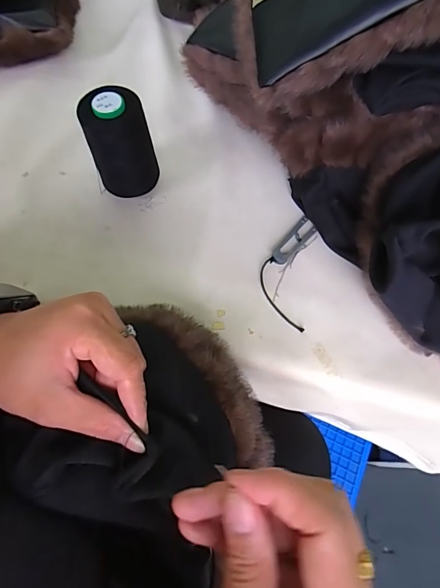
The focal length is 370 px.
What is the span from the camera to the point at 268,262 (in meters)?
0.39

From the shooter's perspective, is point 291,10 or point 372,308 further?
point 372,308

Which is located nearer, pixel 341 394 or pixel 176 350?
pixel 176 350

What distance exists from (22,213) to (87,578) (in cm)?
33.0

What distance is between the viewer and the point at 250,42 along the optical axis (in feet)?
0.97

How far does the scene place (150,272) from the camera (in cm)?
39.1

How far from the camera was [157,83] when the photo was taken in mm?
494

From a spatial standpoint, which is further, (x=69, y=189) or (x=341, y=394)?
(x=69, y=189)

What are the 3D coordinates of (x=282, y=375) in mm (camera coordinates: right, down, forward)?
(61, 75, 362)

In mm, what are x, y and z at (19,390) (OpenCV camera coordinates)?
(-109, 51, 215)

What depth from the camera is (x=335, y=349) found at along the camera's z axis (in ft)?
1.19

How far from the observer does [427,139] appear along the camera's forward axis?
11.77 inches

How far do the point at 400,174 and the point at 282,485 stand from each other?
26.0 cm

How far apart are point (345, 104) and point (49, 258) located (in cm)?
33.1

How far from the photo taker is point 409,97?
1.001ft

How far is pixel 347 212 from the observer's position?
35.4cm

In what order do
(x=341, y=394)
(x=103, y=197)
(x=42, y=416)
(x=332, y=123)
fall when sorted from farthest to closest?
1. (x=103, y=197)
2. (x=341, y=394)
3. (x=332, y=123)
4. (x=42, y=416)

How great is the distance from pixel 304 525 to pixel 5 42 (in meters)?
0.60

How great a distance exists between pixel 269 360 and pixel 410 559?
3.451 feet

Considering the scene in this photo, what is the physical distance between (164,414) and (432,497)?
3.845 ft

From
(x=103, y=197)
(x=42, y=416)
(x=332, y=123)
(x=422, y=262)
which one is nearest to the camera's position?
(x=42, y=416)

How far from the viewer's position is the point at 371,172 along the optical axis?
32.1 centimetres

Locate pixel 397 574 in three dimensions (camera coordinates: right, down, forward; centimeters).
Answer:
(46.4, 72.1, 103.9)
